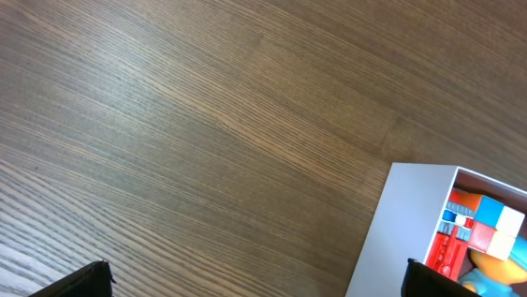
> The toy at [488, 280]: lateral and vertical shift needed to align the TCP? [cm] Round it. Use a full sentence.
Lining up the fingers on the toy at [488, 280] means moving them 24 cm right and 17 cm down.
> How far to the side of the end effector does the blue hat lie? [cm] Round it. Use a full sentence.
Taken left-right from the claw, the blue hat is located 26 cm right.
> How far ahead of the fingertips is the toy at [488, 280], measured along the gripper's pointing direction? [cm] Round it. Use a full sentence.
The gripper's remaining advance to be level with the toy at [488, 280] is 16 cm.
